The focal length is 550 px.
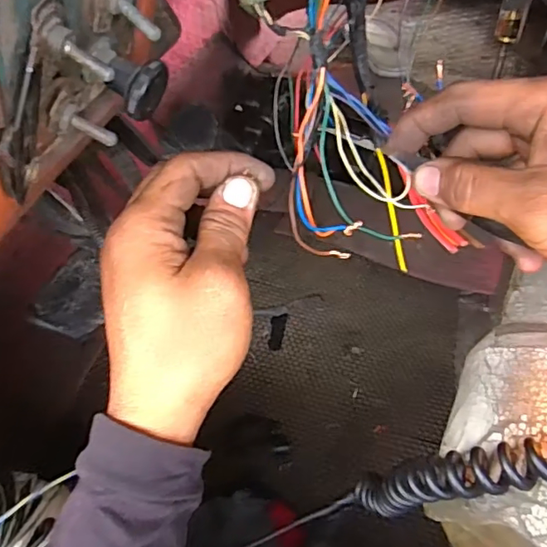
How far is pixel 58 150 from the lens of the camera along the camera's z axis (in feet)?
0.829

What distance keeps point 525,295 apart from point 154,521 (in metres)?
0.247

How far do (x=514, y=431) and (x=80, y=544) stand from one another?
0.206 meters

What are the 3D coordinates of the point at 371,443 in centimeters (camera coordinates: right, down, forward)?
(10.8, 18.3, 59.9)

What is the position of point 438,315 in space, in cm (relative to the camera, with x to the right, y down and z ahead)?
(20.9, 5.3, 68.2)

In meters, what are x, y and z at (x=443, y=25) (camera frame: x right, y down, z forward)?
(0.423, -0.615, 1.310)

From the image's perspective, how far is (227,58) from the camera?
3.290 feet

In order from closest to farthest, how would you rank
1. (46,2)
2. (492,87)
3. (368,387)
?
1. (46,2)
2. (492,87)
3. (368,387)

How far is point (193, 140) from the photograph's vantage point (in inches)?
25.84

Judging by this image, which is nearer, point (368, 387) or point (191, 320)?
point (191, 320)

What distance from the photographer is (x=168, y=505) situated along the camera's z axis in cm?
24.8

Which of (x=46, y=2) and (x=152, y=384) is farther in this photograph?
(x=152, y=384)

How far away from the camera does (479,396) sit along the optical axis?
1.017 feet

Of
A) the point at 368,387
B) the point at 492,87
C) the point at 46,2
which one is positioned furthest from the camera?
the point at 368,387

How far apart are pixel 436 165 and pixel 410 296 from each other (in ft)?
1.565

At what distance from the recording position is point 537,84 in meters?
0.223

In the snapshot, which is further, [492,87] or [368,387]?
[368,387]

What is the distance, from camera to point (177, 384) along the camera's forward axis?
244mm

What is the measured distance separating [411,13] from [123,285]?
139.8cm

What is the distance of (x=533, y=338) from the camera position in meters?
0.306

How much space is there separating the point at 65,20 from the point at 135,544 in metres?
0.204

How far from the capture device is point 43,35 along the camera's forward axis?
0.188 metres
